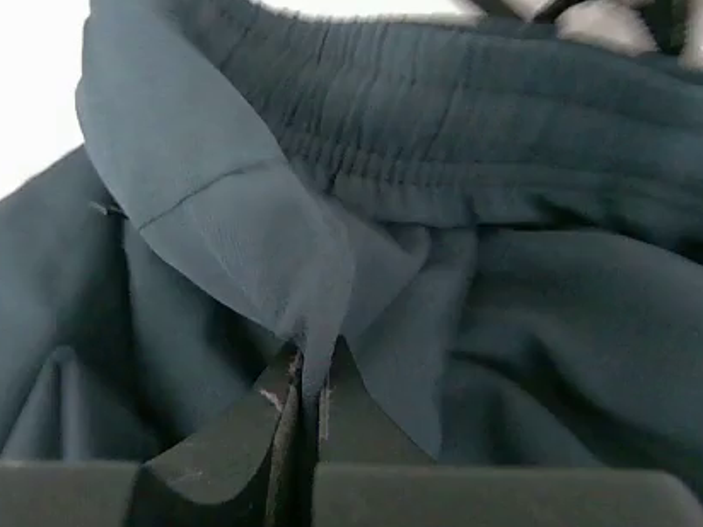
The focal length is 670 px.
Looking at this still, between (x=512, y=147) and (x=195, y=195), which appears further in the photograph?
(x=512, y=147)

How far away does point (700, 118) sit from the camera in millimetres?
168

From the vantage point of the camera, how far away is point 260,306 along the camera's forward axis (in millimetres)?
135

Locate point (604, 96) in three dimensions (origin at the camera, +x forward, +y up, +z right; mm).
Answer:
(170, 42, 64)

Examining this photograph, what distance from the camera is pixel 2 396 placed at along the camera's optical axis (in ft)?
0.470

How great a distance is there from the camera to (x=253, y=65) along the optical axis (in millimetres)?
170

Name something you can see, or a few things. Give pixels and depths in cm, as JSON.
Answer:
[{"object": "gathered waistband", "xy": [466, 101], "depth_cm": 17.1}, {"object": "shorts", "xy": [297, 270], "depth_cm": 13.4}]

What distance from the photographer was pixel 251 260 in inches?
5.30

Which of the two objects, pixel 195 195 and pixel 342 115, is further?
pixel 342 115

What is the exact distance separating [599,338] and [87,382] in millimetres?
119

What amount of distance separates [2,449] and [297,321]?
0.234ft

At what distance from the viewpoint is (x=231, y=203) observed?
0.136 metres

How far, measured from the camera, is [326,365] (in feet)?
0.401

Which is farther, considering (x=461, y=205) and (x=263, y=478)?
(x=461, y=205)

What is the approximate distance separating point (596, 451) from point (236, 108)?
0.373ft

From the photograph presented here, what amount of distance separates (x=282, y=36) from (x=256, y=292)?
73 mm

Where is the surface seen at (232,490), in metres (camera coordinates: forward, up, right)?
(0.067, -0.023, -0.012)

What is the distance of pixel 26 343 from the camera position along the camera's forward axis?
14.7 cm
